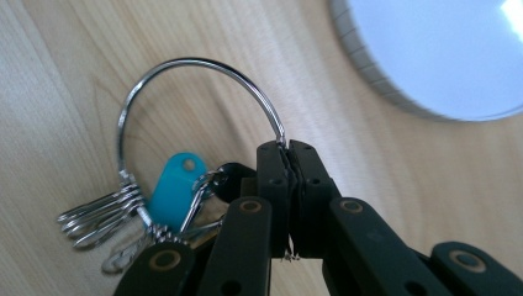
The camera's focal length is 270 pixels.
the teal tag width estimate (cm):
2
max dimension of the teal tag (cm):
4
